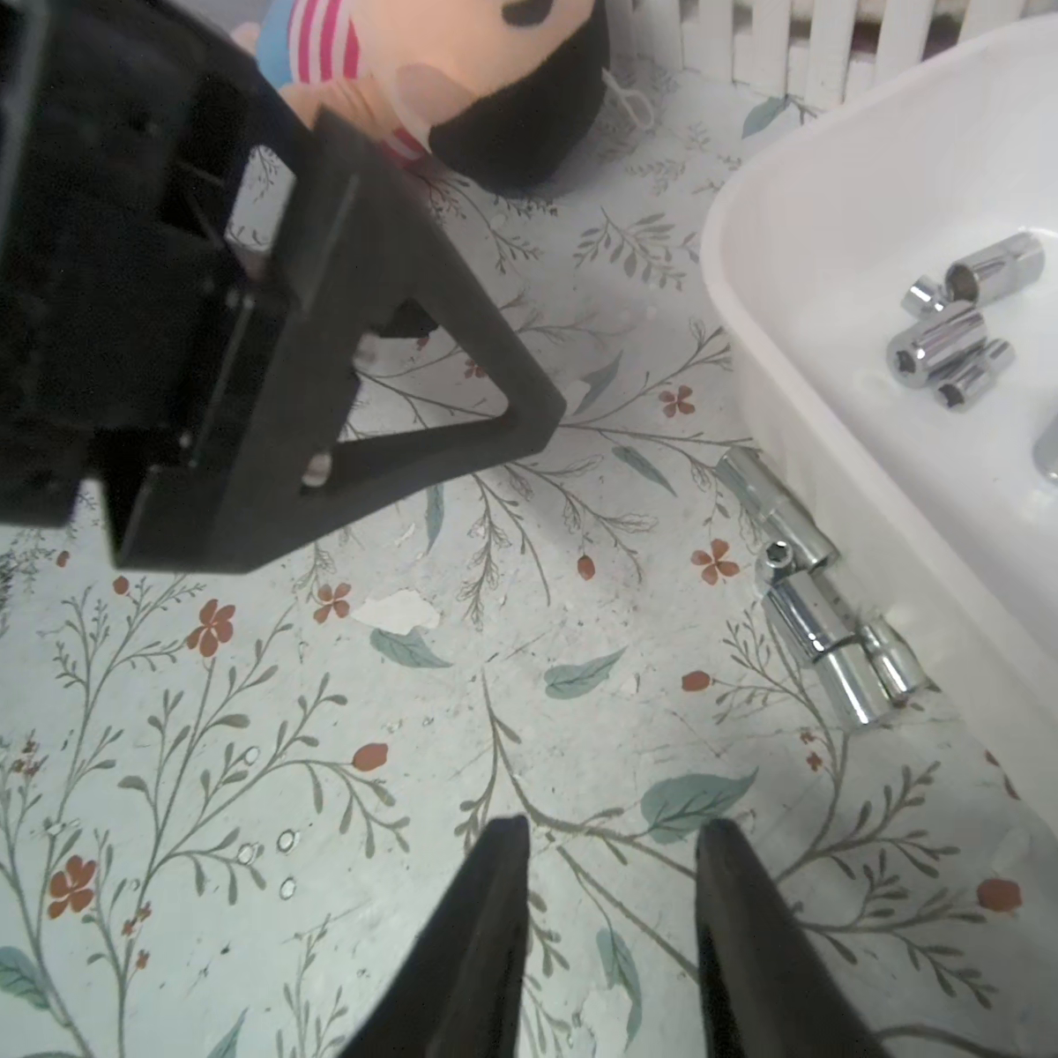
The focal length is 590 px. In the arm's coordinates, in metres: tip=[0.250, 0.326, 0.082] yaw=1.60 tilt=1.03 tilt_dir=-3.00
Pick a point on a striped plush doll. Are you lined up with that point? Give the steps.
Striped plush doll: pixel (471, 82)
Spot straight below the gripper: (660, 877)
Error right in the picture: about -0.058 m
Error up in the picture: about 0.259 m
Picture right, in the arm's axes = (cos(yaw), sin(yaw)) = (cos(1.60), sin(1.60)) = (-0.029, 1.000)
Picture up, in the arm's axes = (-sin(yaw), cos(yaw)) = (-1.000, -0.029)
Move = error right * picture right + error up * picture up = -0.058 * (-0.029, 1.000) + 0.259 * (-1.000, -0.029) = (-0.257, -0.066) m
Goal = tip + move = (0.250, 0.326) + (-0.257, -0.066) = (-0.007, 0.260) m
Length of the move = sqrt((-0.257)^2 + (-0.066)^2) = 0.265 m
Lined up (within 0.02 m)? 0.265 >= 0.02, so no
